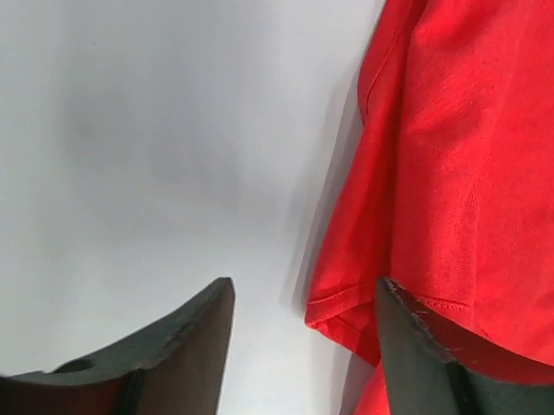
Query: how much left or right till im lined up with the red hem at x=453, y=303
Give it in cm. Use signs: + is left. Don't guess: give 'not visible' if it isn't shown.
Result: -5.6
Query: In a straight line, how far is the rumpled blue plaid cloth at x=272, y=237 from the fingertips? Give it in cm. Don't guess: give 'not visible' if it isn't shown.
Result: not visible
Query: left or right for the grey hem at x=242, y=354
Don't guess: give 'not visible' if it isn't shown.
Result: not visible
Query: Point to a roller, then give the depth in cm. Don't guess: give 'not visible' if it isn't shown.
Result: not visible
